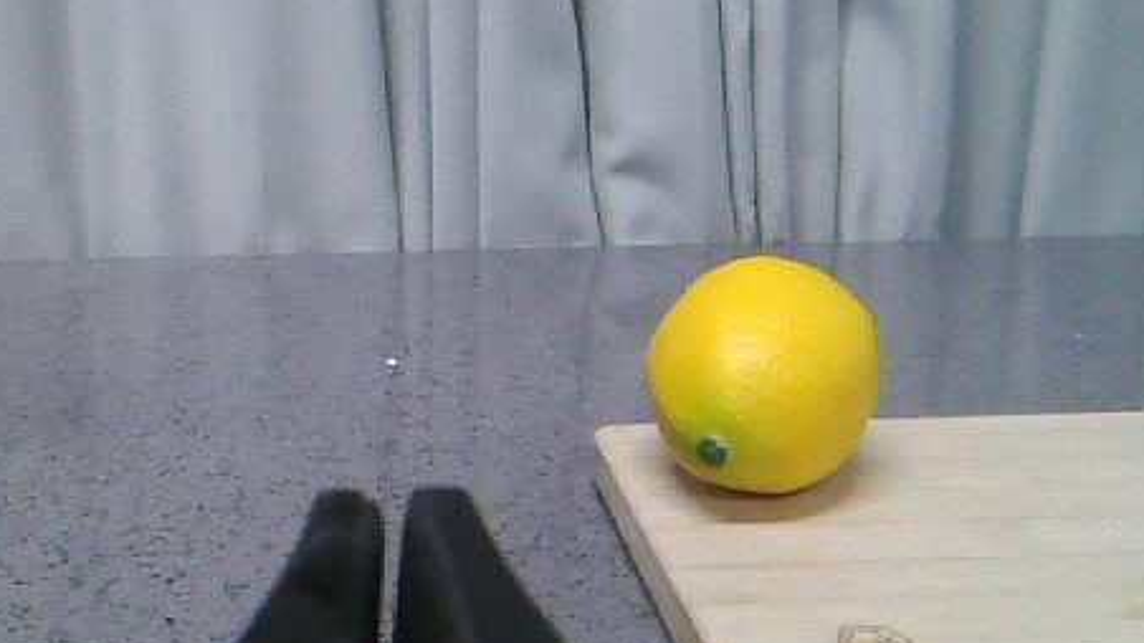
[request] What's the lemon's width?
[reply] 67 mm
